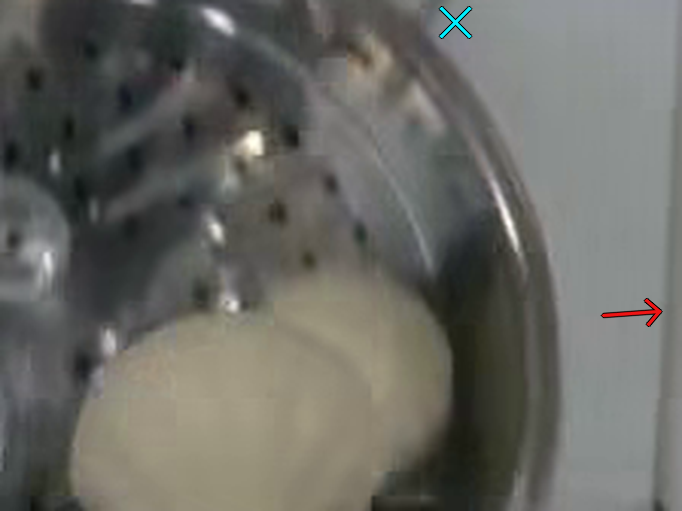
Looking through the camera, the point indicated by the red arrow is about 59.7 centimetres away.
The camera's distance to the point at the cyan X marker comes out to 59.5 centimetres.
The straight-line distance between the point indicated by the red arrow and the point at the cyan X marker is 20.0 centimetres.
